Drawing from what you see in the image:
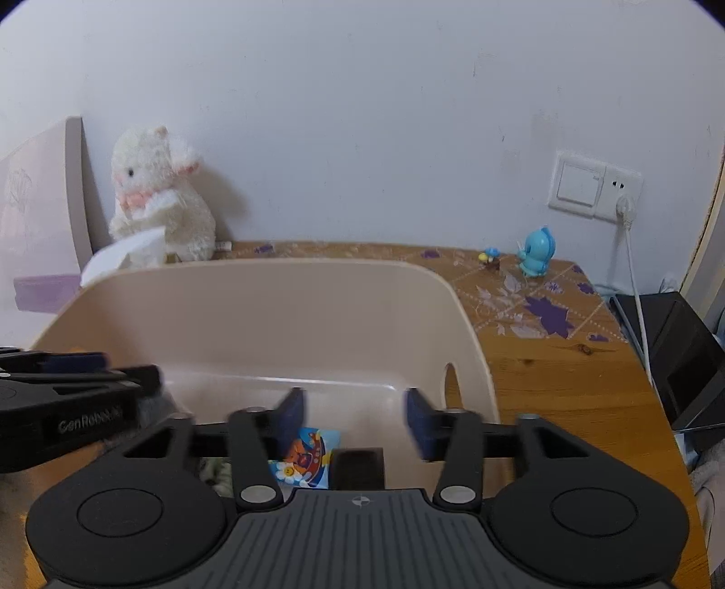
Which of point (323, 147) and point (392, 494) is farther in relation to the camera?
point (323, 147)

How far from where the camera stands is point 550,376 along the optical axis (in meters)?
0.297

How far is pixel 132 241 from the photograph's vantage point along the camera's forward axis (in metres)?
0.318

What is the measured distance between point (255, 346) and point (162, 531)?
0.240 metres

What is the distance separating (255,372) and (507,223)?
40.3cm

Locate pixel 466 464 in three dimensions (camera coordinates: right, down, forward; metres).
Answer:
(0.024, 0.033, 0.068)

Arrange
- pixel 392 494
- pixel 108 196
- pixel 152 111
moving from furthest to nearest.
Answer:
pixel 108 196 > pixel 152 111 > pixel 392 494

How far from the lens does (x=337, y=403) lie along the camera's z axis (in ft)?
0.907

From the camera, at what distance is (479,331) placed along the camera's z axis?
0.350 metres

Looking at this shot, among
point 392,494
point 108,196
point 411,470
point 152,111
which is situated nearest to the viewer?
point 392,494

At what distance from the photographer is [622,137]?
336 millimetres

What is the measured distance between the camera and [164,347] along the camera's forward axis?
0.917ft

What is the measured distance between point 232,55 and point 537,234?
1.601ft

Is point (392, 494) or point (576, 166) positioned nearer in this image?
point (392, 494)

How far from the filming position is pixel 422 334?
0.237 metres

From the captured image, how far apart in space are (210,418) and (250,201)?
34.2 cm

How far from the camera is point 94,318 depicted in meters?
0.228

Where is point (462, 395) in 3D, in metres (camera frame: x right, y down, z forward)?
(0.055, 0.041, 0.171)

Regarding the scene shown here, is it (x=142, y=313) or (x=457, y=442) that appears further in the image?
(x=142, y=313)

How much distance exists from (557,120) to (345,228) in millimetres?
355

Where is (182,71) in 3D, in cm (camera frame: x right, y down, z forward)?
(-25.7, -35.9, 34.4)

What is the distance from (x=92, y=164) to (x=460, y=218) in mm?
653

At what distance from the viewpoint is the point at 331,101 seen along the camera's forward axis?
379 mm
